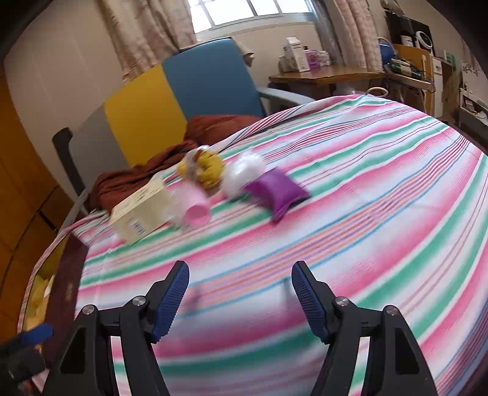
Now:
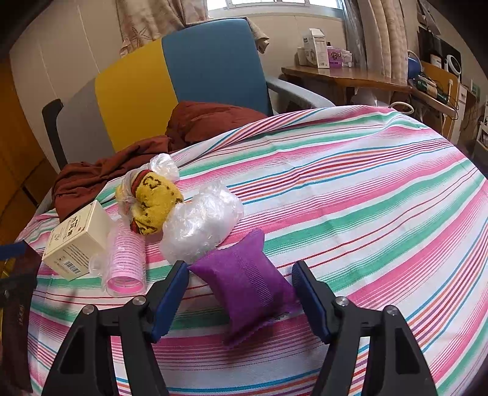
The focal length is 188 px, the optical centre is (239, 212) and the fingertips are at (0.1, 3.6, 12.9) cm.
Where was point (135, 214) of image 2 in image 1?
[199, 173]
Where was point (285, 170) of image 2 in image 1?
[286, 144]
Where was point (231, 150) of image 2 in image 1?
[247, 141]
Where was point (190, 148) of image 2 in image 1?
[217, 143]
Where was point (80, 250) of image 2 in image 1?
[149, 209]
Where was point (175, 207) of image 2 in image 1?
[226, 165]
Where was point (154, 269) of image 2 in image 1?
[214, 208]
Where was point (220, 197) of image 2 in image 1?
[253, 155]
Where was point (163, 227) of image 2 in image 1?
[220, 176]
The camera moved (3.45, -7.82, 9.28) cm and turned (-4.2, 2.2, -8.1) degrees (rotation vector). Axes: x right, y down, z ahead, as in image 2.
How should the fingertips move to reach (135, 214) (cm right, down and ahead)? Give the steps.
Match in image 1: (199, 173)
Lens distortion: too large to triangulate
Depth by eye ≈ 13.9 cm
Right of the camera ≈ -8.6 cm
Down from the camera ≈ 0.2 cm
Offset = (right, down, depth) - fingertips = (-8.6, 0.2, 13.9) - (0.1, 3.6, 12.9) = (-8.7, -3.4, 1.0) cm
If I closed now, would that point be between the fingertips? no
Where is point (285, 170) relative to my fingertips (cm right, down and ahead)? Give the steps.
Match in image 1: (286, 144)
Lens distortion: too large to triangulate
Depth by eye ≈ 19.7 cm
Right of the camera ≈ 5.0 cm
Down from the camera ≈ -4.6 cm
Offset = (right, down, depth) - fingertips = (5.0, -4.6, 19.7) - (0.1, 3.6, 12.9) = (4.9, -8.2, 6.8) cm
If I closed now, would that point be between the fingertips? no
